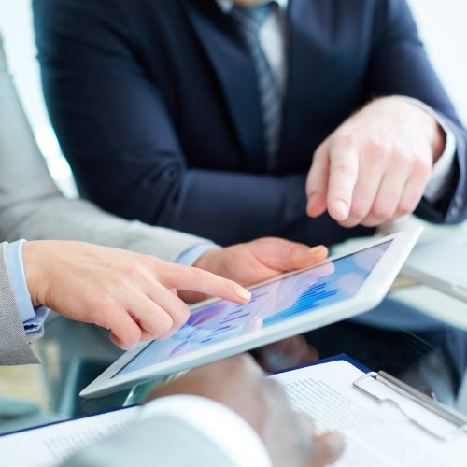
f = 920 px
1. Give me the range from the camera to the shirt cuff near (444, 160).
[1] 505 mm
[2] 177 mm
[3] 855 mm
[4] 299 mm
3
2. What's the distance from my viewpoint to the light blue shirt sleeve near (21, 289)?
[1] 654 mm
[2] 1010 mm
1
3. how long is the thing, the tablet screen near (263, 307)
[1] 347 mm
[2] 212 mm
2
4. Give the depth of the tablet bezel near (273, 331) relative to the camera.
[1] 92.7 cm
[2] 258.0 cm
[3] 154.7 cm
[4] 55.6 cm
4
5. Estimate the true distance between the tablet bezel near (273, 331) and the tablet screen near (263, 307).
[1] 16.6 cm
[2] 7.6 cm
2
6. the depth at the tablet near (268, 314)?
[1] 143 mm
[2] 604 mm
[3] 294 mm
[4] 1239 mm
2
